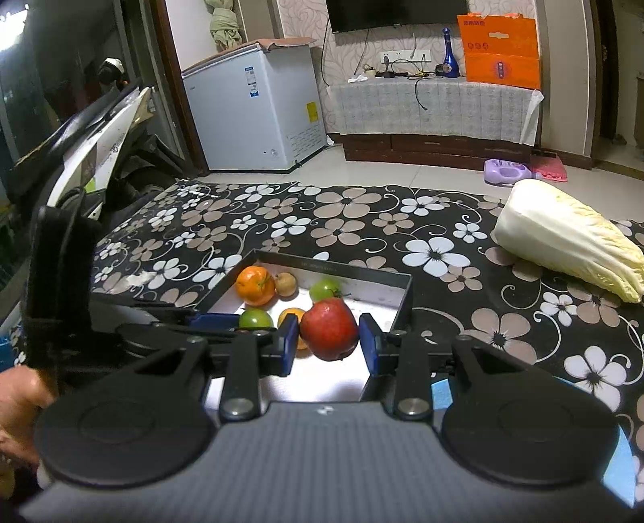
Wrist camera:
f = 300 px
> Suppose someone pokes the black floral cloth near (173, 251) so it slides right in the picture; does it go away from the centre or toward the centre of the frame?
toward the centre
> Suppose the black floral cloth near (173, 251) and a cup placed at the exact middle of the image trade positions. Which way does the cup travel, right or left?
left
